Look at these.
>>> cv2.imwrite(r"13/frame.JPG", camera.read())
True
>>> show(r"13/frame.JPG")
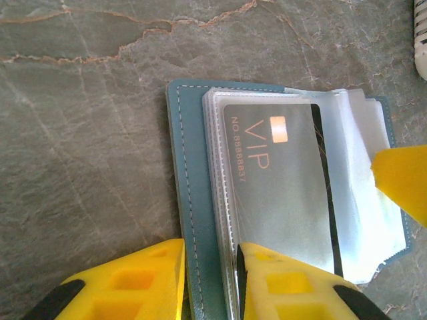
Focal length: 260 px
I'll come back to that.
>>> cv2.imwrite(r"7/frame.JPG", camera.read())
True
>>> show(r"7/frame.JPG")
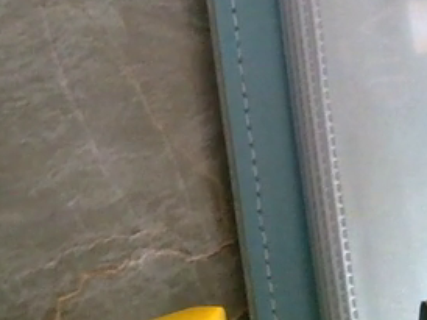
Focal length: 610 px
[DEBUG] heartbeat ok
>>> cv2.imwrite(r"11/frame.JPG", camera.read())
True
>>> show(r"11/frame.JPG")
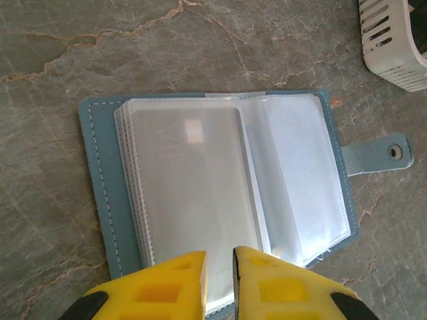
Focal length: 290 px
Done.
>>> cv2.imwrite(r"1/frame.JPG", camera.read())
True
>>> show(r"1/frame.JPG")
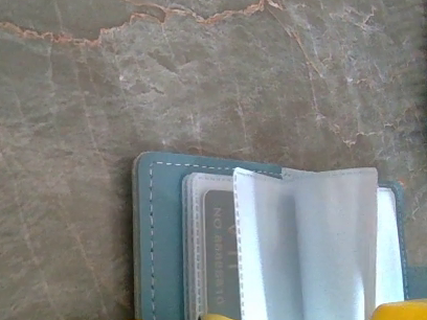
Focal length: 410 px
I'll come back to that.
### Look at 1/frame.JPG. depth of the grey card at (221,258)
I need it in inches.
~4.3 inches

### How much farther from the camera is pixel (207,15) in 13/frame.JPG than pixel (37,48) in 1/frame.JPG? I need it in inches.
0.9 inches

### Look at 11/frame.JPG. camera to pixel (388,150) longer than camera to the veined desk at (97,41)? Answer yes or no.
Yes

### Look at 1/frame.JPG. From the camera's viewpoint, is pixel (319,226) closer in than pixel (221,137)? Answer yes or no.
No

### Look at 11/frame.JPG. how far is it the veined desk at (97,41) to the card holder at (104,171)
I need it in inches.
~2.3 inches

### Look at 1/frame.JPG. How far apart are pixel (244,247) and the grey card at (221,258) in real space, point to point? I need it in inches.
~0.4 inches

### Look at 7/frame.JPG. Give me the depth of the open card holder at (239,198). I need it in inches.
~4.2 inches

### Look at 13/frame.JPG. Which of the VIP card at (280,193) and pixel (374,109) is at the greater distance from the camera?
Pixel (374,109)

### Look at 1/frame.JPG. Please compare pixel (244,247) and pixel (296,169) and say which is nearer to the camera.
Pixel (244,247)

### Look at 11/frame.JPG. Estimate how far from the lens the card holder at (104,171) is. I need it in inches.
~4.3 inches

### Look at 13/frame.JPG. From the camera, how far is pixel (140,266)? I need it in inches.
~2.9 inches

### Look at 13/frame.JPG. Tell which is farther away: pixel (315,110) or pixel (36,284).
Pixel (315,110)

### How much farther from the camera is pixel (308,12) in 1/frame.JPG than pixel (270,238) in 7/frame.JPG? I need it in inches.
3.0 inches

